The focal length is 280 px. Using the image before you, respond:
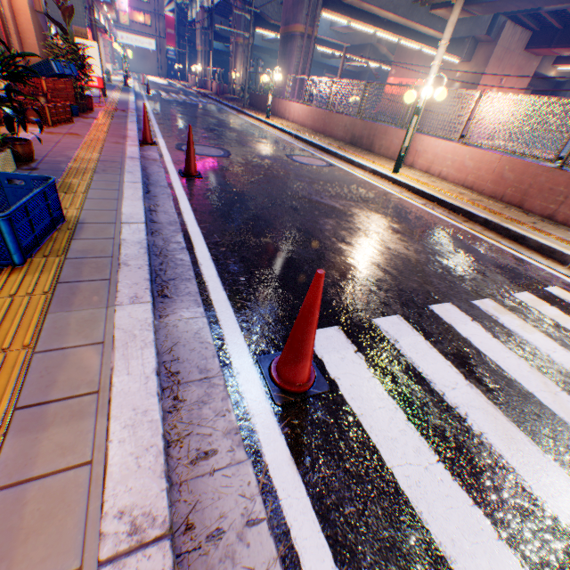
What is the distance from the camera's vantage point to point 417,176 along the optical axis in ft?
28.1

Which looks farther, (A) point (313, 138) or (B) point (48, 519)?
(A) point (313, 138)

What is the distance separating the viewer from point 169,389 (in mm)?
1708

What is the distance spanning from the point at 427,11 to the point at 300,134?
17.5 m

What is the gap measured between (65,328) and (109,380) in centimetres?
53

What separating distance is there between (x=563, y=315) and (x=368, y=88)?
36.0ft

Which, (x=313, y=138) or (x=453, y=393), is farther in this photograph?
(x=313, y=138)

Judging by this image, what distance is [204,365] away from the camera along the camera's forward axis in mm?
1901

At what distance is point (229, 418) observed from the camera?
163cm

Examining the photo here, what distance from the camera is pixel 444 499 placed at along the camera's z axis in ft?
4.87

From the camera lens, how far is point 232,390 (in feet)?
5.90

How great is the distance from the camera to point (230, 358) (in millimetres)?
2002

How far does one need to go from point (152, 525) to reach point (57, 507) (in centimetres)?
35

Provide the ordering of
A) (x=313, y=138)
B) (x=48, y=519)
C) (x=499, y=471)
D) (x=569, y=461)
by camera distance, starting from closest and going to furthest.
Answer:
(x=48, y=519), (x=499, y=471), (x=569, y=461), (x=313, y=138)

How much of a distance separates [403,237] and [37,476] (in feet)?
15.8

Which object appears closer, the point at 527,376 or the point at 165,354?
the point at 165,354

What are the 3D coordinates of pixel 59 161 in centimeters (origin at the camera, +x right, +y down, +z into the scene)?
(-332, -182, 420)

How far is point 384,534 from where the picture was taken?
1.31m

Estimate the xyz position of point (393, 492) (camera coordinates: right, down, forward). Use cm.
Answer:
(56, 107, 147)

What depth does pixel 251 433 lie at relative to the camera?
1.60 m

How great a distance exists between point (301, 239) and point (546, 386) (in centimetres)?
286

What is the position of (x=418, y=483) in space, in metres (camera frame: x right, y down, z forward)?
(0.71, 1.06, 1.53)

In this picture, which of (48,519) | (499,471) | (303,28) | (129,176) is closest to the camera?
(48,519)
